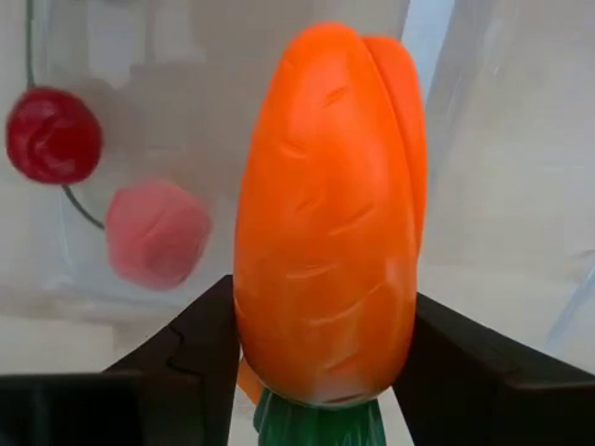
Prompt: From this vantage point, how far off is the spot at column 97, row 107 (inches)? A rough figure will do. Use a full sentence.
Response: Along the camera's viewing axis, the spot at column 97, row 107 is 5 inches out.

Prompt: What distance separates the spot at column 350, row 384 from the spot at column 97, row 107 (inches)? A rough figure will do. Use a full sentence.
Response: Measured point to point, the spot at column 350, row 384 and the spot at column 97, row 107 are 4 inches apart.

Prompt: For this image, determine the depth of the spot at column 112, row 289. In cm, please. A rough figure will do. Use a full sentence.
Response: The estimated depth of the spot at column 112, row 289 from the camera is 15 centimeters.

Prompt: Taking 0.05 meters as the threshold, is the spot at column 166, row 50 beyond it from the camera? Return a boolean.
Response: true

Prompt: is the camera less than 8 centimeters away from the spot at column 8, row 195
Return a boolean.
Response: false

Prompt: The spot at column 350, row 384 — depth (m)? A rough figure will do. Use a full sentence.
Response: The estimated depth of the spot at column 350, row 384 from the camera is 0.07 meters.

